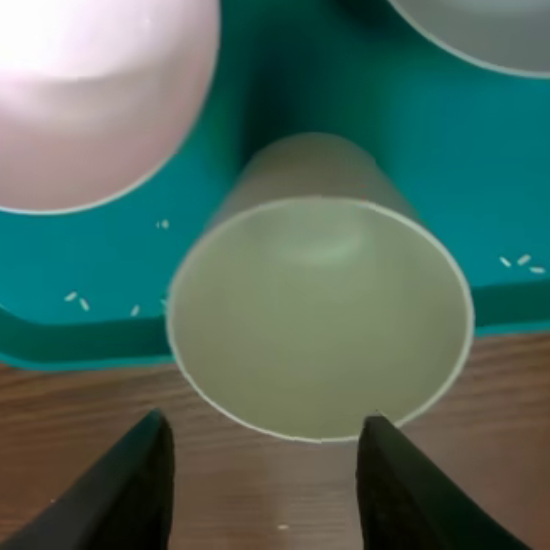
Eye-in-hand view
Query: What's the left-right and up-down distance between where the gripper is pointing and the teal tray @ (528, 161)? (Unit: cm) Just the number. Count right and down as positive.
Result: (9.8, -1.4)
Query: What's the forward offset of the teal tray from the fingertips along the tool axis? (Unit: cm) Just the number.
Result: 12.6
